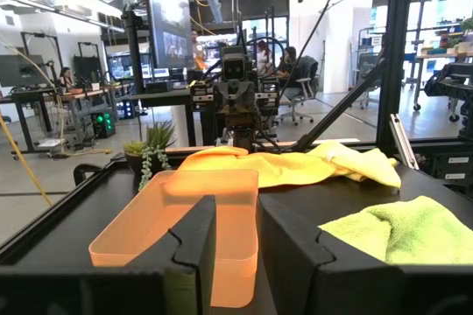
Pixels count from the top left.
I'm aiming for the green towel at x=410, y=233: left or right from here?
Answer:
Should be right.
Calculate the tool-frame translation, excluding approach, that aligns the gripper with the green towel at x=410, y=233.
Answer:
Move the gripper 24.9cm right and 15.9cm down.
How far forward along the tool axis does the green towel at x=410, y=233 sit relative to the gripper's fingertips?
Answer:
21.6cm.
